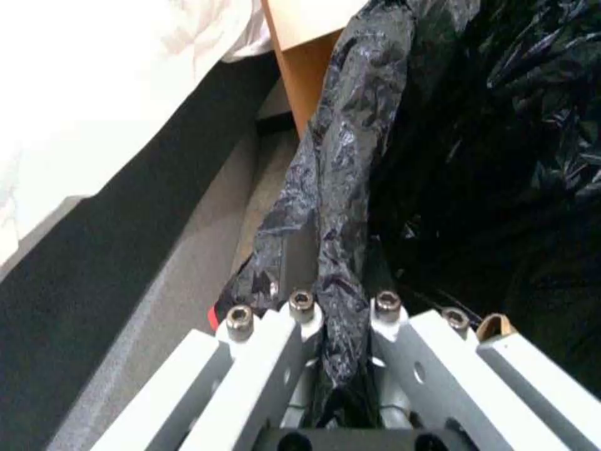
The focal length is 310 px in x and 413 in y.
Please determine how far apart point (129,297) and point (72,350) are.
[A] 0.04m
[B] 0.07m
[B]
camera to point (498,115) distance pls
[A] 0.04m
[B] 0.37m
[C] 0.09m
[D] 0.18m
[D]
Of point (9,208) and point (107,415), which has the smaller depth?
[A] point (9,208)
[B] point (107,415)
[A]
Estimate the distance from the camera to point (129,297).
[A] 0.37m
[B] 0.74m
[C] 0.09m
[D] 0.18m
[A]
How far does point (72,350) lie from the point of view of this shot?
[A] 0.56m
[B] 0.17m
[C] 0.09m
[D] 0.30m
[D]
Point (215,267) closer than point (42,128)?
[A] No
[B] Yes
[A]
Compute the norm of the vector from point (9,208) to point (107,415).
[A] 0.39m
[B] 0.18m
[B]
